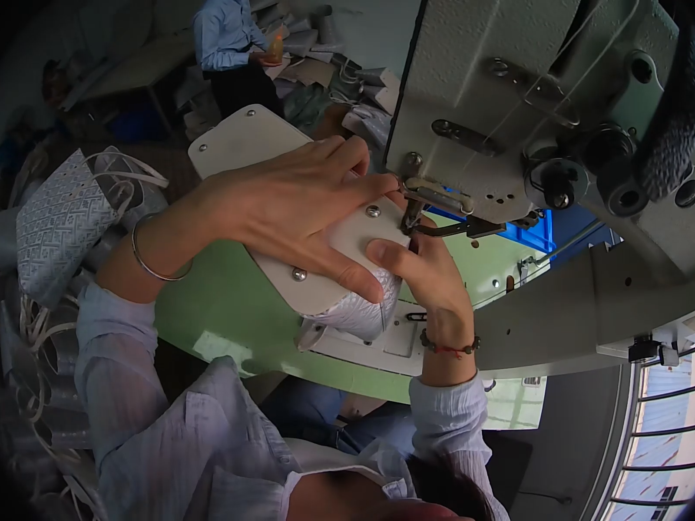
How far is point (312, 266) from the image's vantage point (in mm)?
182

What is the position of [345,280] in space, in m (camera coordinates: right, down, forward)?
(-0.001, 0.014, 0.182)

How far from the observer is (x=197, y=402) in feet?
0.660

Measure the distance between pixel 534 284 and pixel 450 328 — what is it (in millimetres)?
365

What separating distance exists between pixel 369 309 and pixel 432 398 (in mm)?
147

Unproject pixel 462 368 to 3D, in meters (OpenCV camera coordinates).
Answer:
(0.123, 0.118, 0.254)

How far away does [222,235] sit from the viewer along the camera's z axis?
0.164m

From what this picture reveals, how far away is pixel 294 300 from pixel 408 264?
0.292 feet

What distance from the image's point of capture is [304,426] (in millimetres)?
456

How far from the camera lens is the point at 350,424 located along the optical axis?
2.087 ft

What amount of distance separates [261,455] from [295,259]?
208 mm

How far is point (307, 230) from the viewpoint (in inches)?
7.17

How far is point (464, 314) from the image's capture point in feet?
0.774

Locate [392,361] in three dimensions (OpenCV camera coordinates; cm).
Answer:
(10.7, 24.1, 60.3)

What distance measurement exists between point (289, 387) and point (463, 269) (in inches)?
22.97

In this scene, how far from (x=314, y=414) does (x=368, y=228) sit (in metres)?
0.518

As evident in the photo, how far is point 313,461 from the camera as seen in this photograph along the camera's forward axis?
23.4 centimetres

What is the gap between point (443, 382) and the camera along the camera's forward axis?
0.266 meters
